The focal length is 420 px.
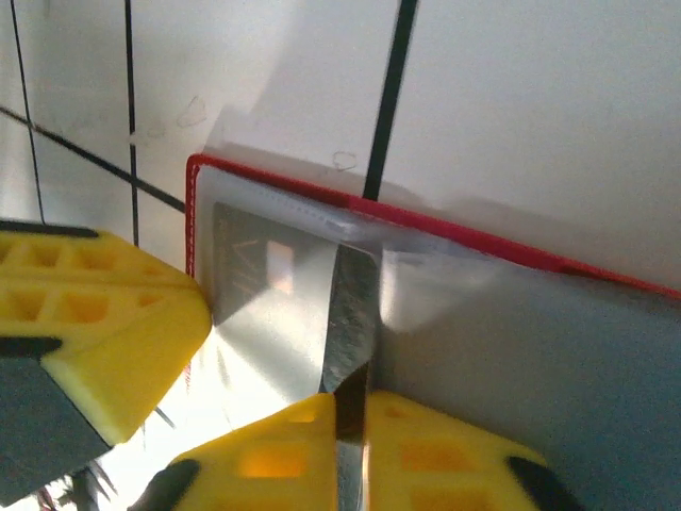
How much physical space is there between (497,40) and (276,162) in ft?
0.184

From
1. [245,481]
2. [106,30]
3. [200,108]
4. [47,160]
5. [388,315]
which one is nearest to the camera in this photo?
[245,481]

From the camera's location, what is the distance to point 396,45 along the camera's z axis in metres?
0.076

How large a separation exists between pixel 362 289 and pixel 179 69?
85mm

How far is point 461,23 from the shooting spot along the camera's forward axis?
0.225 feet

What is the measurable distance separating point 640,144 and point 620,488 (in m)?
0.051

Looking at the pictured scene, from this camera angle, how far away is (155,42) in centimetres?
12.3

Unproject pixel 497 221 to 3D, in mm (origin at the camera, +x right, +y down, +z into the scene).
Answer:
(27, -7, 72)

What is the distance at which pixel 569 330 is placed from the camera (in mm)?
63

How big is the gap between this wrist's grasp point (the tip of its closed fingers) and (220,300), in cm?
5.0

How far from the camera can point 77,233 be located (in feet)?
0.385

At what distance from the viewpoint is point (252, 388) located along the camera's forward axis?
0.121 meters

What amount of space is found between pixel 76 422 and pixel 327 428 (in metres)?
0.062

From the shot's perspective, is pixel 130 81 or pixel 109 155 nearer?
pixel 130 81

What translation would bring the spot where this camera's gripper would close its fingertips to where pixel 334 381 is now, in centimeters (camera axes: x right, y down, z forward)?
(-0.3, -0.6, 0.4)

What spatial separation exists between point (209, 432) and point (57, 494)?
237 mm

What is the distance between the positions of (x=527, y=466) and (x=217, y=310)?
0.089 metres

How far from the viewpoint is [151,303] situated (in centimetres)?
10.6

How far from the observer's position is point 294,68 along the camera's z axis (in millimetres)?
93

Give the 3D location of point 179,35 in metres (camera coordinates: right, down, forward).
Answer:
(-0.044, -0.062, 0.115)

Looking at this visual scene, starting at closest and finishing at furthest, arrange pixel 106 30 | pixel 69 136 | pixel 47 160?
pixel 106 30 < pixel 69 136 < pixel 47 160

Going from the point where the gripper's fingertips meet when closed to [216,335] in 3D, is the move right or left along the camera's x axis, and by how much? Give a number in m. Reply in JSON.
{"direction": "left", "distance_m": 0.039}

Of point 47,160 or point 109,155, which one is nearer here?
point 109,155

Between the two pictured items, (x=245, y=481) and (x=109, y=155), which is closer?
(x=245, y=481)

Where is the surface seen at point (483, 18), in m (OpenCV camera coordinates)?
(0.023, -0.038, 0.066)

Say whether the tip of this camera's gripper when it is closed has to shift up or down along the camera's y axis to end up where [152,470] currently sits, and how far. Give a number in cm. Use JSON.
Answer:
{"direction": "down", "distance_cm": 6.9}

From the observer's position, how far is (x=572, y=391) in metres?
0.064
